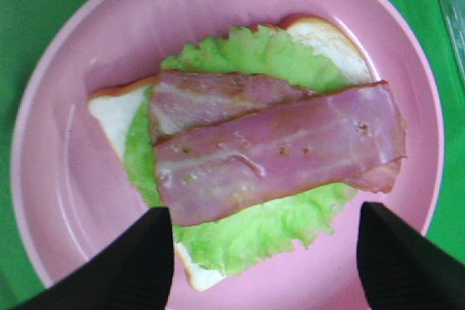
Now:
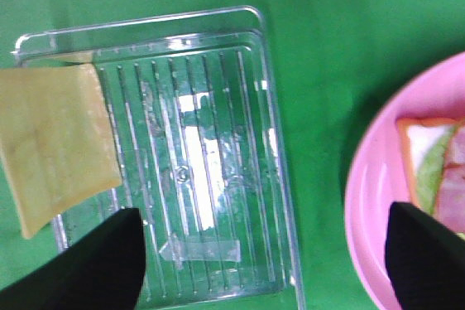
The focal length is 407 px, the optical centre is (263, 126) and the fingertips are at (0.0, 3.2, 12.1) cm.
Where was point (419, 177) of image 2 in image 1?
[128, 168]
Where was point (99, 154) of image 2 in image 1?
out of view
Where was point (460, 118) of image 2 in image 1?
[158, 72]
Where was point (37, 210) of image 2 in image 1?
out of view
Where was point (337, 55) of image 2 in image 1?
out of view
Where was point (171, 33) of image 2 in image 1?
out of view
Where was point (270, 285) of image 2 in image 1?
out of view
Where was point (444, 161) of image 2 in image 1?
[151, 136]
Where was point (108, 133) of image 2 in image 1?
out of view
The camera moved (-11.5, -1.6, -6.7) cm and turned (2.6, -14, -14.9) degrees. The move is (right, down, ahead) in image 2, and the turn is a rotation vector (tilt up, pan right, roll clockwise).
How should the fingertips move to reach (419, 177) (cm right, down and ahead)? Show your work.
Same point in image 1: (128, 168)
Lens distortion: small
Corrected for the turn = (128, 168) rotated by (-2.6, 14, 14.9) degrees = (223, 162)
Disparity in x = 223 - 419 = -196 px
Pixels from centre = 223 - 263 = -40 px
Depth = (focal length × move right - pixels from centre × move ahead) / disparity = (407 × (-11.5) - (-40) × (-6.7)) / (-196) = (-4680.5 - 268) / (-196) = -4948.5 / (-196) = 25.2 cm
Right of the camera = (x - centre x) × depth / focal length = (419 - 263) × 25.2 / 407 = 9.7 cm
Down from the camera = (y - centre y) × depth / focal length = (177 - 126) × 25.2 / 407 = 3.2 cm
Offset = (right, down, depth) - fingertips = (9.7, 3.2, 25.2) - (0.0, 3.2, 12.1) = (9.7, 0.0, 13.1) cm
Would closing now pinch that exact spot? no
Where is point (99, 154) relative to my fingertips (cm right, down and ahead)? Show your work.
Same point in image 1: out of view, so can't triangulate
Estimated depth ≈ 26.3 cm
Right of the camera = (x - centre x) × depth / focal length = (99 - 263) × 26.3 / 407 = -10.6 cm
Down from the camera = (y - centre y) × depth / focal length = (154 - 126) × 26.3 / 407 = 1.8 cm
Offset = (right, down, depth) - fingertips = (-10.6, 1.8, 26.3) - (0.0, 3.2, 12.1) = (-10.6, -1.4, 14.2) cm
Would closing now pinch that exact spot? no
